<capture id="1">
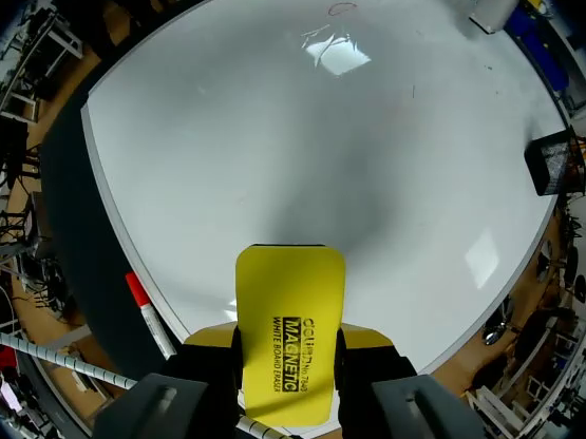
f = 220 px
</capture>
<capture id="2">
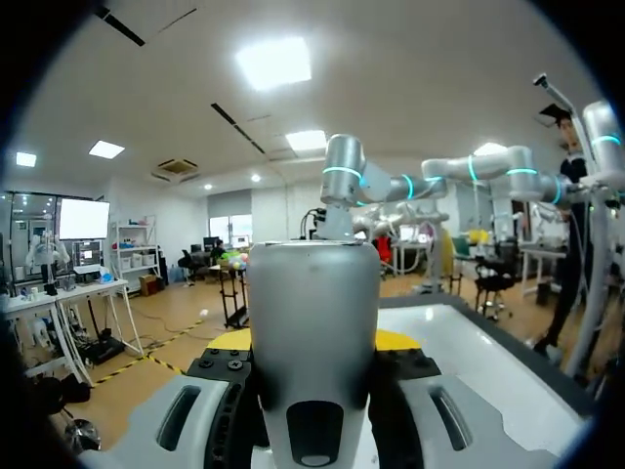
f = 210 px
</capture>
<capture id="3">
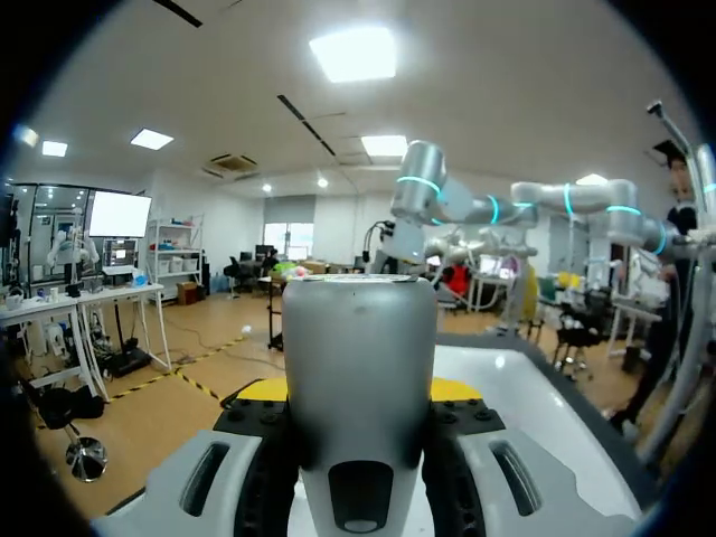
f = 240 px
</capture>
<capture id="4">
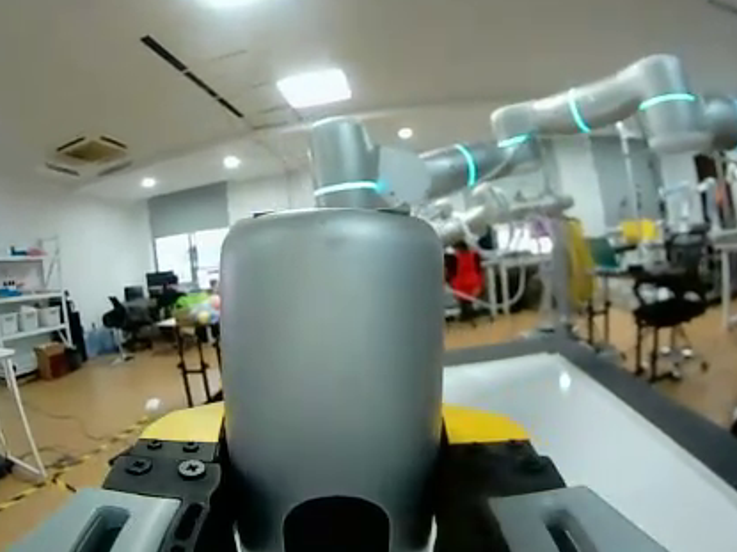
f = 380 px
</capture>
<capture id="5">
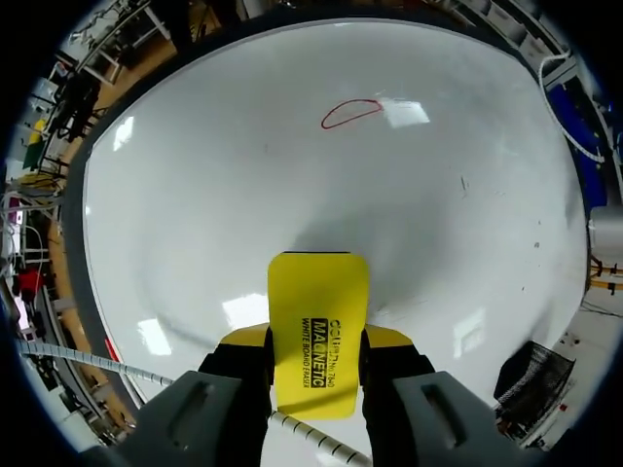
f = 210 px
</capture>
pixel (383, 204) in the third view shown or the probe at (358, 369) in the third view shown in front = probe at (358, 369) in the third view shown
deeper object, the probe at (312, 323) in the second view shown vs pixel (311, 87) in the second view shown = pixel (311, 87) in the second view shown
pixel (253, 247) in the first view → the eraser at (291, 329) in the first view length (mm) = 38
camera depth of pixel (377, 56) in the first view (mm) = 186
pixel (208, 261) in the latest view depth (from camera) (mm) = 141
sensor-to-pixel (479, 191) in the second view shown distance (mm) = 3625
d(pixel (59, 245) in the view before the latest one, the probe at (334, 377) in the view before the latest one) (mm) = 5377
